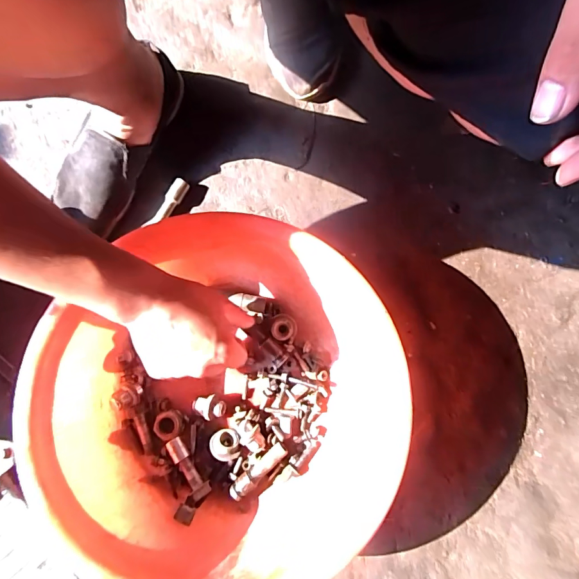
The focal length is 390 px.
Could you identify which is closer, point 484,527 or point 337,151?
point 484,527

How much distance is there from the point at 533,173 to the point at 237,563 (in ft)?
2.034

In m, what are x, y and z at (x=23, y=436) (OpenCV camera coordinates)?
(-0.248, 0.137, 0.361)

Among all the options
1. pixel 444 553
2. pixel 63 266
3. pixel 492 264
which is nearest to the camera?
pixel 63 266

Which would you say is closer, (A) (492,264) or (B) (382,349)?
(B) (382,349)

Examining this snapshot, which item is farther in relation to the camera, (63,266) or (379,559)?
(379,559)

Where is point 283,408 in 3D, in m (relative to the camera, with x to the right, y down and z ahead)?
(-0.007, 0.145, 0.474)

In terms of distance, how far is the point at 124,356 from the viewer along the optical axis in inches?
18.33

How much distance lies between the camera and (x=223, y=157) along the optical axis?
55.6cm

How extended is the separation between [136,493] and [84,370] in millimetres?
148

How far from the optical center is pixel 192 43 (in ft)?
1.929

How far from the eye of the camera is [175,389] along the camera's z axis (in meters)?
0.469

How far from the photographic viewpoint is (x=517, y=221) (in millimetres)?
536

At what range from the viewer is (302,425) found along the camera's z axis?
0.468 m

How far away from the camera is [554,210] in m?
0.541

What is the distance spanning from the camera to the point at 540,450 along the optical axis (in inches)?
18.68

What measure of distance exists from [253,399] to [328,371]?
3.85 inches

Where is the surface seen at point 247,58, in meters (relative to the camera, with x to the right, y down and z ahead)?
(-0.063, -0.347, 0.581)

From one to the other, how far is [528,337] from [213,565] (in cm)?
45.4

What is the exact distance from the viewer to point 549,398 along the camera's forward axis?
48.8cm

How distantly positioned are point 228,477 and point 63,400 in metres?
0.200

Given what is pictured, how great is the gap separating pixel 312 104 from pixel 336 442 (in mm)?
461

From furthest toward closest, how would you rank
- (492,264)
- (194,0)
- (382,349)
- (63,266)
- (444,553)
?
(194,0) → (492,264) → (444,553) → (382,349) → (63,266)
